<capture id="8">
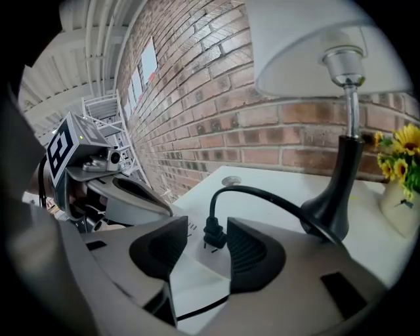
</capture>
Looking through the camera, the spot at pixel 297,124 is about 18.9 centimeters away.
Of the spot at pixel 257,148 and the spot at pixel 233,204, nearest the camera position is the spot at pixel 233,204.
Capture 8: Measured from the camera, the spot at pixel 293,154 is 22.5 centimeters away.
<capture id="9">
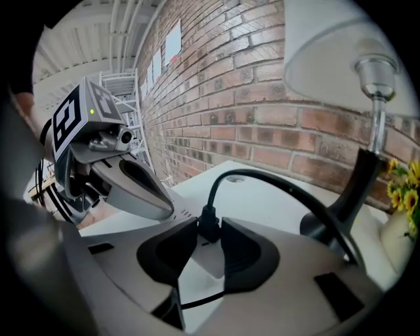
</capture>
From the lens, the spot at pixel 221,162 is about 42.1 centimeters away.
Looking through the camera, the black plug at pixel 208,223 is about 10.8 centimeters away.
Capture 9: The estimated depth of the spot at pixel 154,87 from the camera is 69.9 centimeters.
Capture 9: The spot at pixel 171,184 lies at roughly 105.9 centimeters from the camera.
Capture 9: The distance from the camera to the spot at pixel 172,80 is 48.1 centimeters.
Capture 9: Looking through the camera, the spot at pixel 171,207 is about 11.6 centimeters away.
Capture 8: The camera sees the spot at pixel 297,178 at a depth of 20.9 centimeters.
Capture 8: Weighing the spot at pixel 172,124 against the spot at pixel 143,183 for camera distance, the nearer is the spot at pixel 143,183.
